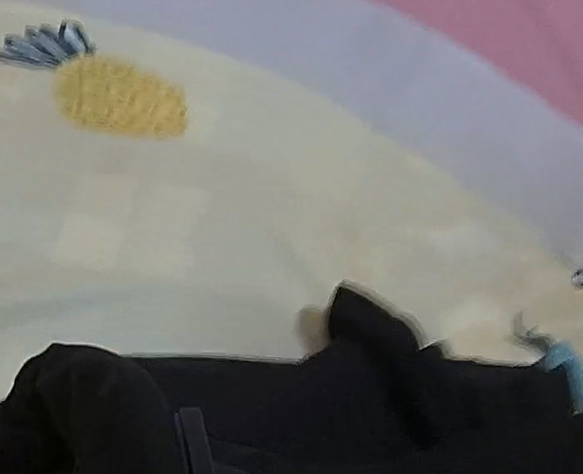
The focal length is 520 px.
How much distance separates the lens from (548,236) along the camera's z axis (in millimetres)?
709

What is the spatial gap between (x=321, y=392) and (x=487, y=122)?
0.485m

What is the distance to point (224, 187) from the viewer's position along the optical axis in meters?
0.383

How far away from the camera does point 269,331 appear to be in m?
0.302

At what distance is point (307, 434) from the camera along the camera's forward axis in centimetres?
20.9

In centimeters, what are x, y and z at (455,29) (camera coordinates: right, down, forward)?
(19.8, -23.0, 53.2)

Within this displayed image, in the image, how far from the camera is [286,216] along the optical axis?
394 mm

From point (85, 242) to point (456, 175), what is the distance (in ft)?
1.628

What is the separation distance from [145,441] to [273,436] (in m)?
0.117

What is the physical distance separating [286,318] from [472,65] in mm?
413

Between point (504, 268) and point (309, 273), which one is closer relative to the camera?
point (309, 273)

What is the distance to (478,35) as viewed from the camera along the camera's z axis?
1.765 ft

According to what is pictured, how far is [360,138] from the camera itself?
1.806ft

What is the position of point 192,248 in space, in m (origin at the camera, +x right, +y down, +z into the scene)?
(-0.062, 0.007, 0.321)

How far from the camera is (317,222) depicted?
1.345 ft

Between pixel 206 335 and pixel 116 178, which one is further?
pixel 116 178

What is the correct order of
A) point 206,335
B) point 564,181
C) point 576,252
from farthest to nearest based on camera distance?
point 576,252
point 564,181
point 206,335

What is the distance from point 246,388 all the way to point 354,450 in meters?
0.059

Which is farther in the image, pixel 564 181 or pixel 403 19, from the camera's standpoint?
pixel 564 181

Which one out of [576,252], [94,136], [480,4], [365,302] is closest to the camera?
[365,302]

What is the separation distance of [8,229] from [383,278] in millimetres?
272

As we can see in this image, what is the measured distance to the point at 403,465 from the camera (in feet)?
0.742

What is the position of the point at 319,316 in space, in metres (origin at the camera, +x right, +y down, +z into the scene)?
(0.019, 0.051, 0.333)
